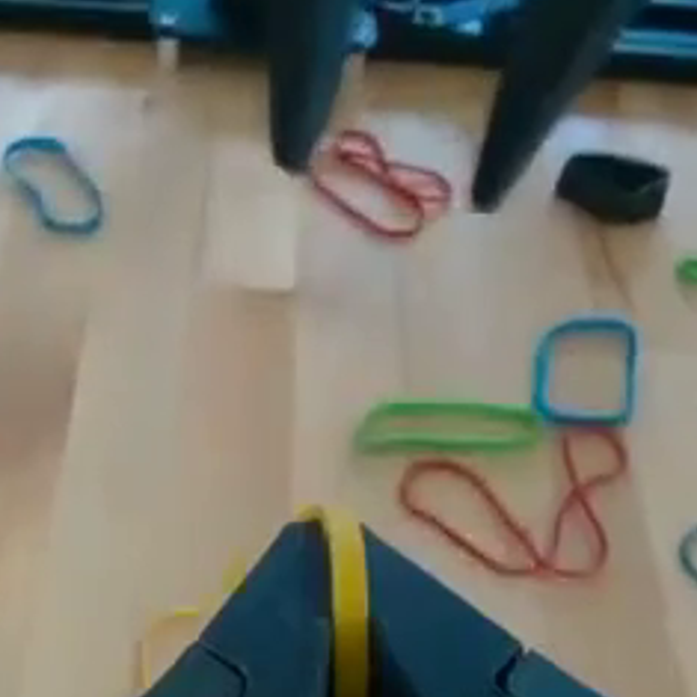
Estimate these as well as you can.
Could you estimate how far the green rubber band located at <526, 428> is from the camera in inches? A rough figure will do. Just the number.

16

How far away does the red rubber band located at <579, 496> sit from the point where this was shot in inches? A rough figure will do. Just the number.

15

